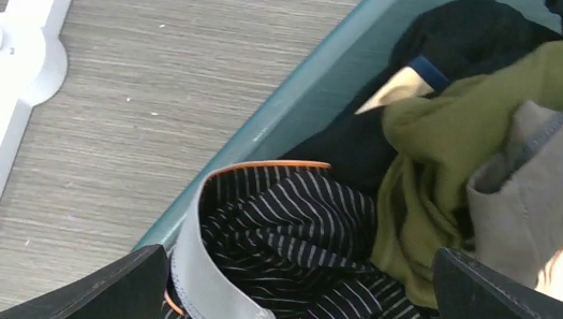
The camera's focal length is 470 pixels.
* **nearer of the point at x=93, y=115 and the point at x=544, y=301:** the point at x=544, y=301
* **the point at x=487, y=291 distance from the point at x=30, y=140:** 32.7 cm
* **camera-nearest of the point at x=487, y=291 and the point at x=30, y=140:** the point at x=487, y=291
